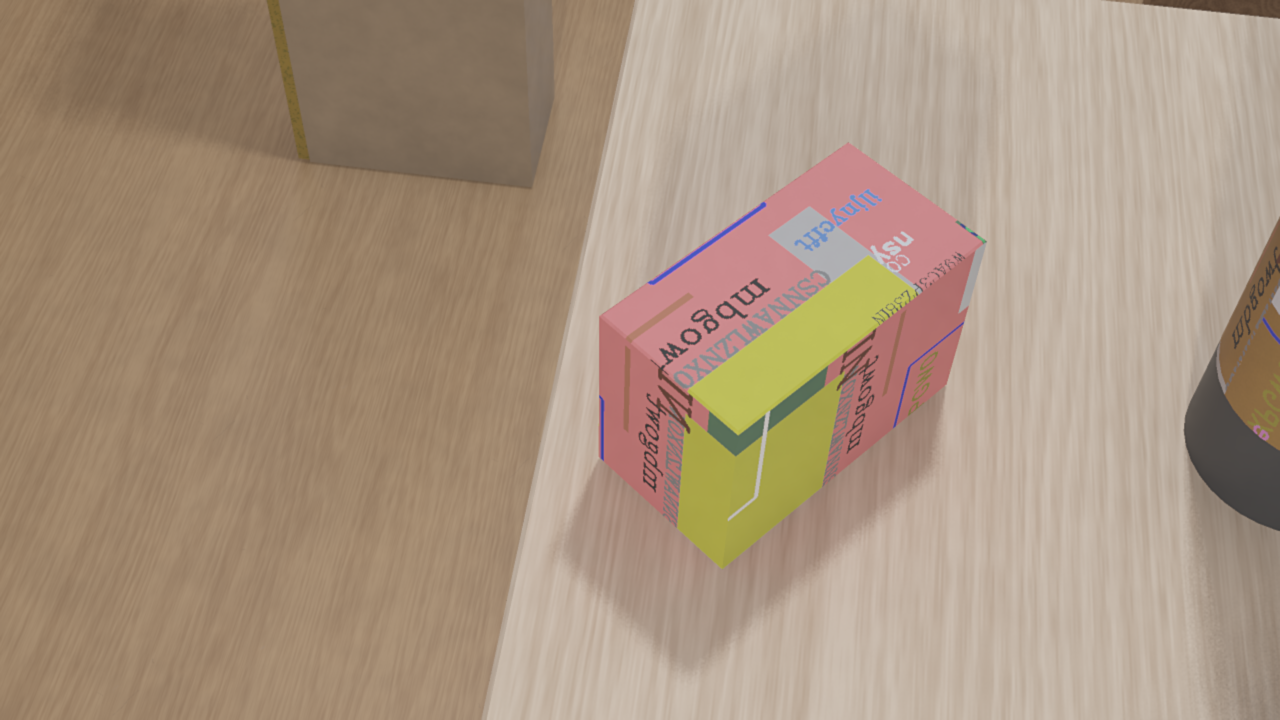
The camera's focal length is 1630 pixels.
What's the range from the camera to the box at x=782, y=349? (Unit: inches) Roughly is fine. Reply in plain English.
20 inches, roughly.
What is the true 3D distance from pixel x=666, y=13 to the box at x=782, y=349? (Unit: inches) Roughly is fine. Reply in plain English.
Best guess: 11 inches.
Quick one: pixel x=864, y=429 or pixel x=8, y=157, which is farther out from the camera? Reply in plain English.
I'd go with pixel x=8, y=157.
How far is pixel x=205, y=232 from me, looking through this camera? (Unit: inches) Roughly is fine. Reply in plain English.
About 73 inches.
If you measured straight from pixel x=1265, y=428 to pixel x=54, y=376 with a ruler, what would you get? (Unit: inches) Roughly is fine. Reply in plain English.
57 inches
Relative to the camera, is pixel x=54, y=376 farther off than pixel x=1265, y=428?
Yes
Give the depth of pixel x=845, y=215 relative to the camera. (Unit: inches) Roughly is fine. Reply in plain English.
Somewhere near 22 inches.
